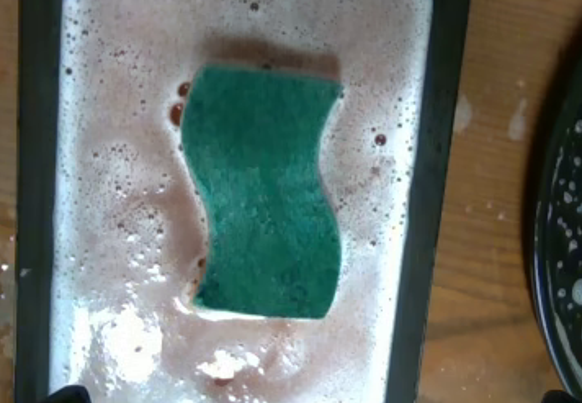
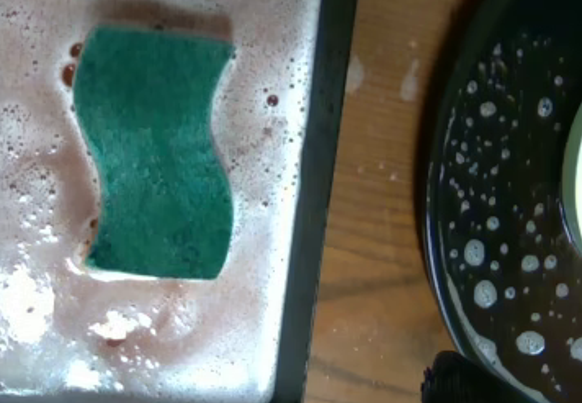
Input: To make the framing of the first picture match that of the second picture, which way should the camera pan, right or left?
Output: right
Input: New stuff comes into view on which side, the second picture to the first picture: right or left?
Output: left
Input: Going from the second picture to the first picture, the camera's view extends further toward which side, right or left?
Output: left
